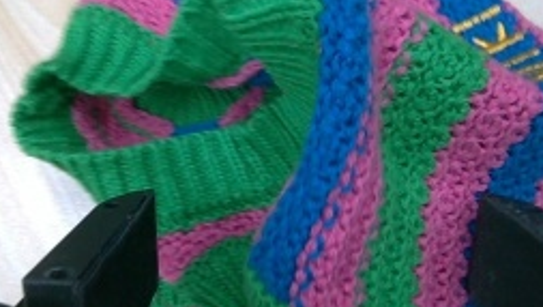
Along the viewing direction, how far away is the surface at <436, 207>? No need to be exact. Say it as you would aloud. Eight centimetres.
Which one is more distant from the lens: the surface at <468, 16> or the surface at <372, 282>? The surface at <468, 16>.
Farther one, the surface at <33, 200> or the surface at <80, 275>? The surface at <33, 200>.
